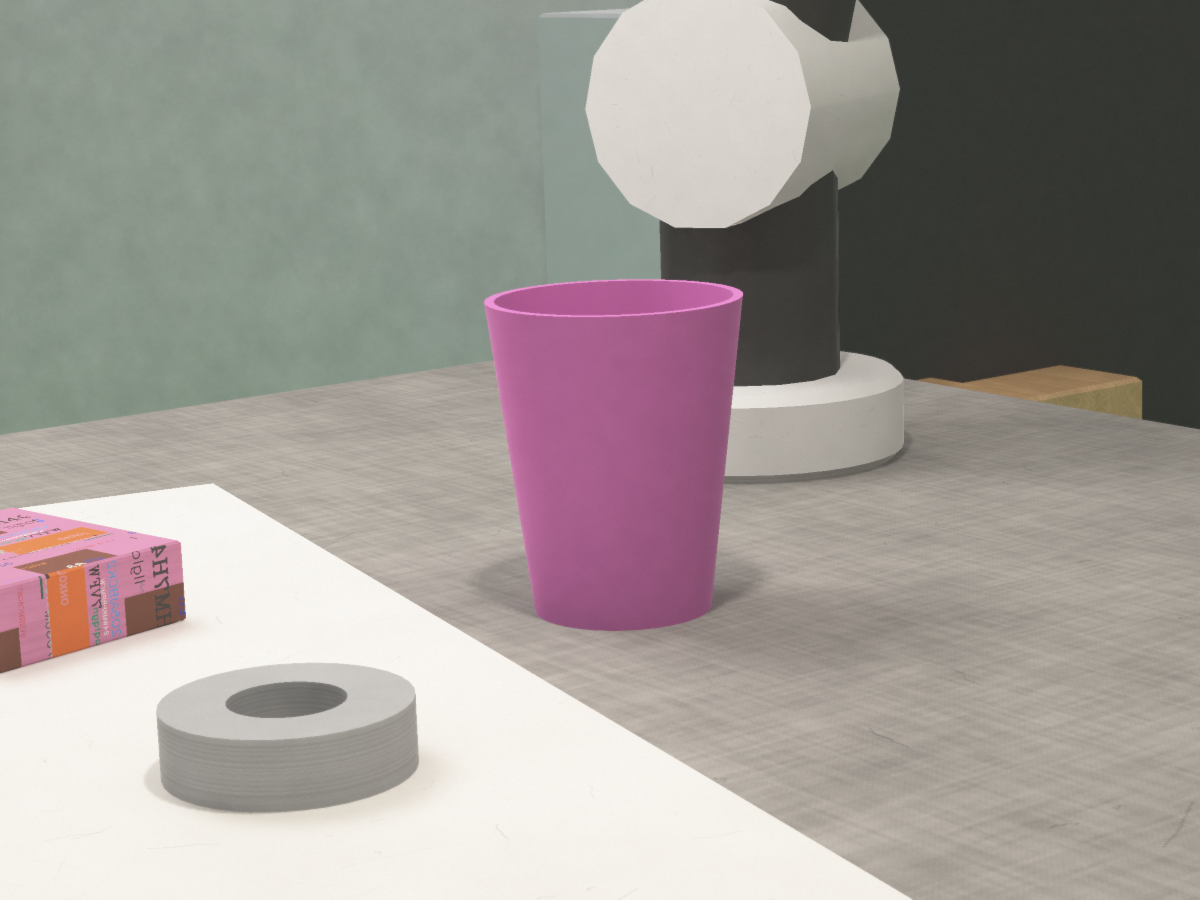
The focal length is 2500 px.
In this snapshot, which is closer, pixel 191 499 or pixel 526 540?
pixel 526 540

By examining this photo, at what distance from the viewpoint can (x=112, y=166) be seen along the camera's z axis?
3297mm

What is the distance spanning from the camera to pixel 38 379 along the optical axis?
338.4cm

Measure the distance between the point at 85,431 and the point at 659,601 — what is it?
17.34 inches

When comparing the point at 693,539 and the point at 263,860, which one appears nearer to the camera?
the point at 263,860

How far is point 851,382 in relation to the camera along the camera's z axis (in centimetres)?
99.9

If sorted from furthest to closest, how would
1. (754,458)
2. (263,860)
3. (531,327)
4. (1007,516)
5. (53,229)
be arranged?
(53,229), (754,458), (1007,516), (531,327), (263,860)

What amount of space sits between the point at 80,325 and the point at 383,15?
60.0 centimetres

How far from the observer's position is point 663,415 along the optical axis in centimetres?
76.2

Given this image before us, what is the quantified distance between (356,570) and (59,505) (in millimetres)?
175

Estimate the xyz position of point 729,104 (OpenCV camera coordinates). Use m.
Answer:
(0.050, -0.133, 0.959)

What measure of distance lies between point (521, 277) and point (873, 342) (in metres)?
0.85

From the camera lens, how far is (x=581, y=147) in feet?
8.53

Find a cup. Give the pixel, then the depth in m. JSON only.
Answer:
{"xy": [618, 442], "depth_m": 0.761}

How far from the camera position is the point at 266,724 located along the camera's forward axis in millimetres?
635

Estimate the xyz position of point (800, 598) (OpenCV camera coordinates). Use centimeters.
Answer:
(6.5, 4.8, 81.2)

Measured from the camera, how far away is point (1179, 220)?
249.8cm

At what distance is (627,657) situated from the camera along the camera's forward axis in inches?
29.61
